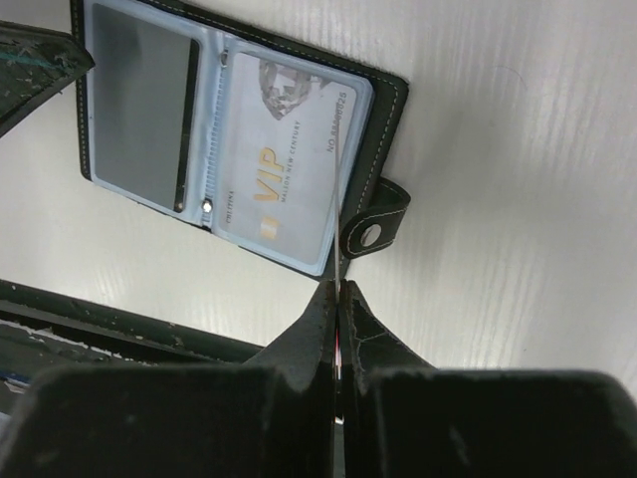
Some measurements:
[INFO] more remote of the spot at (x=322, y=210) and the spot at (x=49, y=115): the spot at (x=49, y=115)
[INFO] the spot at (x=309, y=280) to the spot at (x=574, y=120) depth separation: 7.5cm
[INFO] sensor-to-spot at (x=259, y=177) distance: 19.8cm
